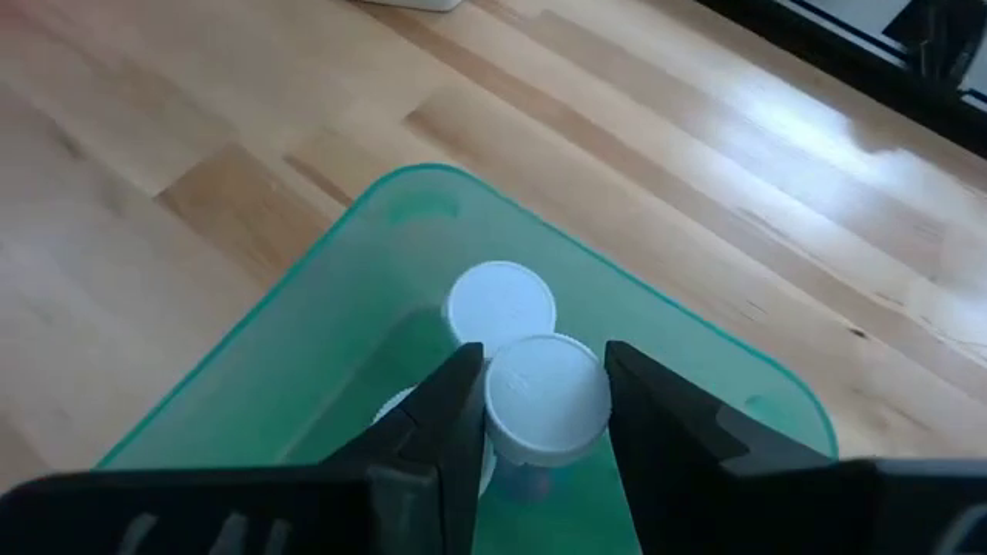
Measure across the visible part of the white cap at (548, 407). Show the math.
Real size ≈ 2.5 cm
Opposite edges: (548, 335), (548, 466)
Apparent size = 466 - 335 = 131 px
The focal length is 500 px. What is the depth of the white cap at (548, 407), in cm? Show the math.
Depth = focal length · real size / apparent size = 500 · 2.5 / 131 = 9.5 cm
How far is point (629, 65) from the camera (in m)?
0.253
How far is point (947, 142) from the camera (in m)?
0.255
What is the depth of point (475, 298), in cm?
11.7
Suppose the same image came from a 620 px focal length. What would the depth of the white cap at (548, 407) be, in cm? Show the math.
Depth = focal length · real size / apparent size = 620 · 2.5 / 131 = 11.8 cm
